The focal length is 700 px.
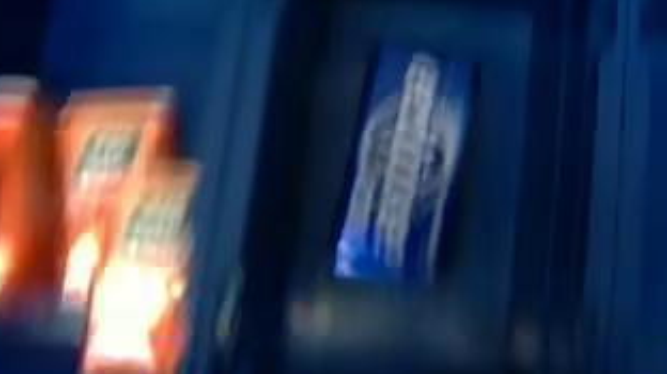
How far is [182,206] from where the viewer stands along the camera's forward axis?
230 millimetres

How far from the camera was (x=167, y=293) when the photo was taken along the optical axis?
0.221 meters

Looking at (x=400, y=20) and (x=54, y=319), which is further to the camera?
(x=400, y=20)

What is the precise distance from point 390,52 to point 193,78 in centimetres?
8.0

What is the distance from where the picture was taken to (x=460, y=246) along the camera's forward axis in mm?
255

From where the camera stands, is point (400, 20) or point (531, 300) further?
point (400, 20)

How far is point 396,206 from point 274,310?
0.052m

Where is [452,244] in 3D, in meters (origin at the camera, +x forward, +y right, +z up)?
(0.251, 0.043, -0.021)

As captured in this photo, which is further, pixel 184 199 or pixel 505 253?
pixel 505 253

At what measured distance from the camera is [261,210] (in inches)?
7.91

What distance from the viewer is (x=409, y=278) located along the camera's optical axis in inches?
10.00

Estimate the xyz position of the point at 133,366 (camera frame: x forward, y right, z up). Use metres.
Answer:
(0.222, -0.060, -0.055)

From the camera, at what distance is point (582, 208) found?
188mm

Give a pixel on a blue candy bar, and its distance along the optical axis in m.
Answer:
(409,161), 0.234 m

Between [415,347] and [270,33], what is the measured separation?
0.405 ft

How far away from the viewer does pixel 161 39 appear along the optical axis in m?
0.274

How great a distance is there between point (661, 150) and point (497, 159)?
0.215 ft

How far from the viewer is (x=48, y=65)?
274mm
